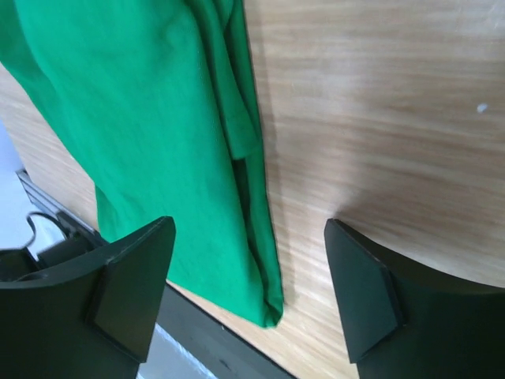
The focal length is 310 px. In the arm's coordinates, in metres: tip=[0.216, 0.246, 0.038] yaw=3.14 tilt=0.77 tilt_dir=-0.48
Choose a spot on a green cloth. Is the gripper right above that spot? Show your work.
Green cloth: pixel (140, 84)
Where the gripper would land: (281, 202)
Gap right in the picture ≈ -0.074 m
Gap up in the picture ≈ 0.056 m
Picture right, in the arm's axes = (cos(yaw), sin(yaw)) = (cos(3.14), sin(3.14)) = (-1.000, 0.002)
Picture up, in the arm's axes = (-sin(yaw), cos(yaw)) = (-0.002, -1.000)
Move = gap right × picture right + gap up × picture up = -0.074 × (-1.000, 0.002) + 0.056 × (-0.002, -1.000) = (0.074, -0.056) m
New position = tip + move = (0.216, 0.246) + (0.074, -0.056) = (0.290, 0.190) m
Distance to move = √(0.074² + (-0.056)²) = 0.093 m
Lined up (within 0.02 m)? 0.093 ≥ 0.02, so no
